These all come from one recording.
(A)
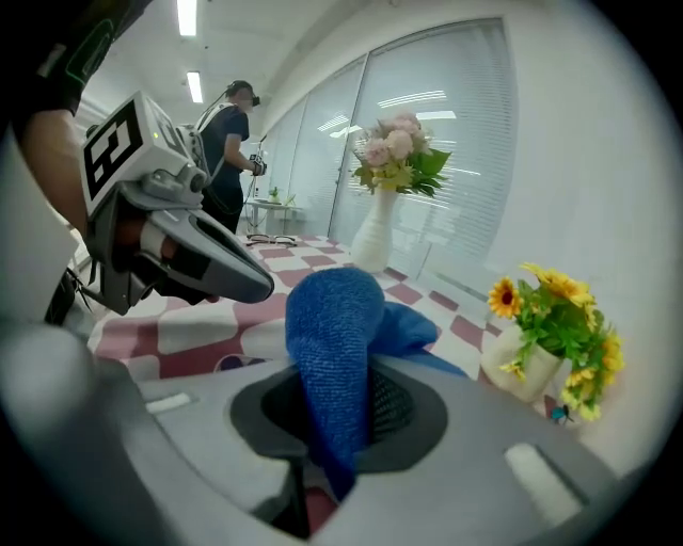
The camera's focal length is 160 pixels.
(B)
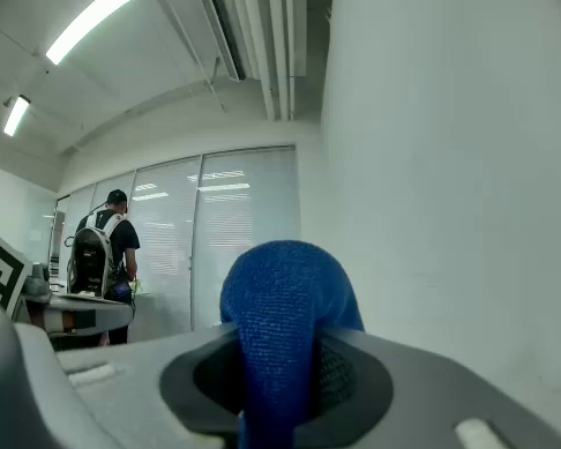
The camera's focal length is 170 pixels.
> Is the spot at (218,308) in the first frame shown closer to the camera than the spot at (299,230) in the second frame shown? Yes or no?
Yes
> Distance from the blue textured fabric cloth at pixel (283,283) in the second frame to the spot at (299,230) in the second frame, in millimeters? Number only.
1520
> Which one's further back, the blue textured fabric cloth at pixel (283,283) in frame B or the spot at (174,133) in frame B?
spot at (174,133) in frame B
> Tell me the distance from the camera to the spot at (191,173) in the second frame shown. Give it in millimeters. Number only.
1845
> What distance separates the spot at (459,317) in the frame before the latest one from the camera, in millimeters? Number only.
275
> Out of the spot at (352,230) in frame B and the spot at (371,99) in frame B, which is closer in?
spot at (371,99) in frame B
